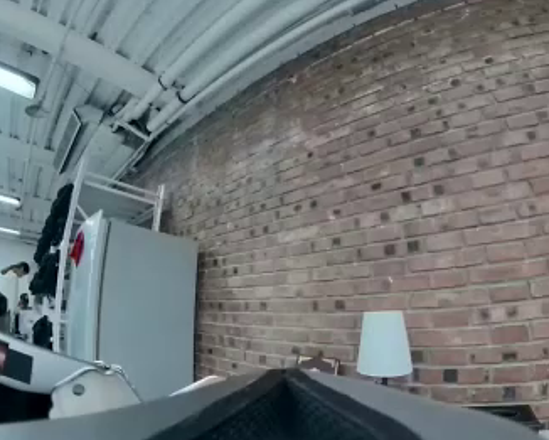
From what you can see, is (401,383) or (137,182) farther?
(137,182)

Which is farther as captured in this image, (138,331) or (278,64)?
(278,64)

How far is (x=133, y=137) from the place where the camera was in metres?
2.174

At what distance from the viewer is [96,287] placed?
909 mm

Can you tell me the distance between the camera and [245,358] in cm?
106.1

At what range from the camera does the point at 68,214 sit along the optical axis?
1309 millimetres

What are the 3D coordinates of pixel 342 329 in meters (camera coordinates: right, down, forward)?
(0.242, 0.386, 0.829)

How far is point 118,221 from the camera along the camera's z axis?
105.4cm

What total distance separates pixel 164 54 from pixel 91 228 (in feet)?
4.839

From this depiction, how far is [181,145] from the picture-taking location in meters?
2.048

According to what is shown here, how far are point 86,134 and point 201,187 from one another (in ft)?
5.286

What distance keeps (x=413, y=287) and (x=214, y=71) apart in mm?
1569

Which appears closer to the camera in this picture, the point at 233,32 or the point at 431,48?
the point at 431,48

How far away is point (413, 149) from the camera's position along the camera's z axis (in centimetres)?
84.0

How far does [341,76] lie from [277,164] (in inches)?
21.10

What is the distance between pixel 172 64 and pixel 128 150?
1.206 meters

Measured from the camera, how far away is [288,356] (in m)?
0.928

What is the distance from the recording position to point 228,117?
5.521 feet

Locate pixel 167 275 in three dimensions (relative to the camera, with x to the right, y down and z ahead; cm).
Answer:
(-53.2, 26.8, 118.9)

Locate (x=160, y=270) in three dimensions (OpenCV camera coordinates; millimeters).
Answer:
(-554, 238, 1164)

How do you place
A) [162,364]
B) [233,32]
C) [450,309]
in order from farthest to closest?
[233,32] → [162,364] → [450,309]

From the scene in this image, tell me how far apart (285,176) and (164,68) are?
4.965ft

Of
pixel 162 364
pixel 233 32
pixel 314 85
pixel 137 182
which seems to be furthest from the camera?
pixel 137 182
